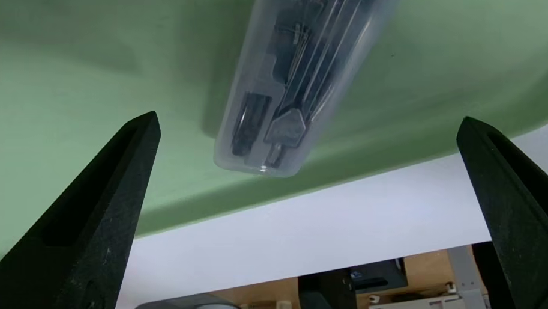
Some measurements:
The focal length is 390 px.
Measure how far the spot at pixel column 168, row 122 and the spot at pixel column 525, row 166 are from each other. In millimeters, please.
Just about 122 mm.
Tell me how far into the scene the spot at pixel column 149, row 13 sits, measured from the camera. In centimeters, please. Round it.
12 cm.
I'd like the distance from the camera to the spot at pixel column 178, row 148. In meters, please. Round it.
Approximately 0.17 m.
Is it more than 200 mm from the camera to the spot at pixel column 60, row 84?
no
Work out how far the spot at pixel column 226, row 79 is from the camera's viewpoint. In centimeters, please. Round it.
14 cm or so.
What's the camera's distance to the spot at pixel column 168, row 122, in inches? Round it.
6 in or so.
